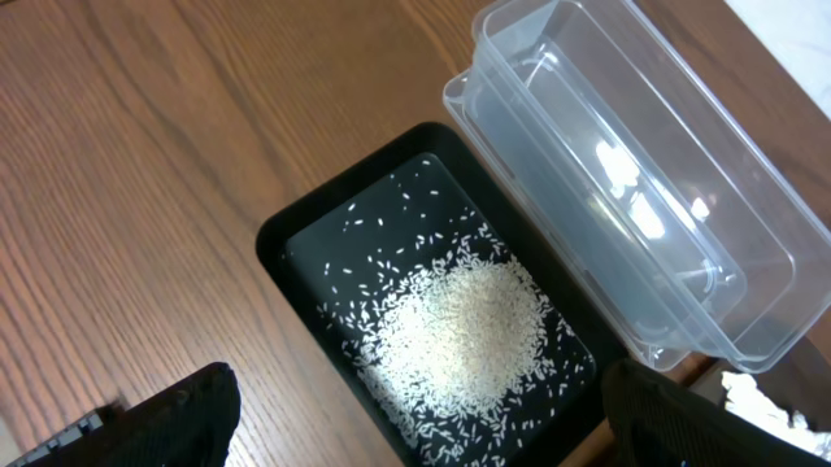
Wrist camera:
Please find the distance between the black tray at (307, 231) and the gripper's fingertips. Measure in cm.
=> 26.7cm.
